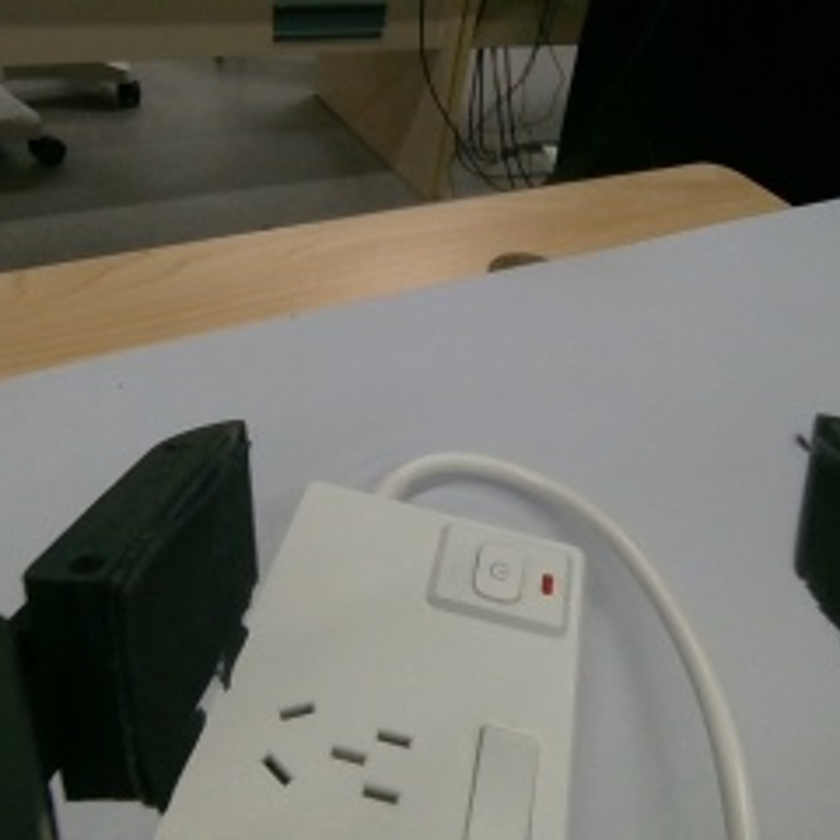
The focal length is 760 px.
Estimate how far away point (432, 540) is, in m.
0.21
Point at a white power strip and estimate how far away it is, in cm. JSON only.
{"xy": [390, 733], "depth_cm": 17.5}
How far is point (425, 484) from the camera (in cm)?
26.2
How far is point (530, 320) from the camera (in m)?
0.34
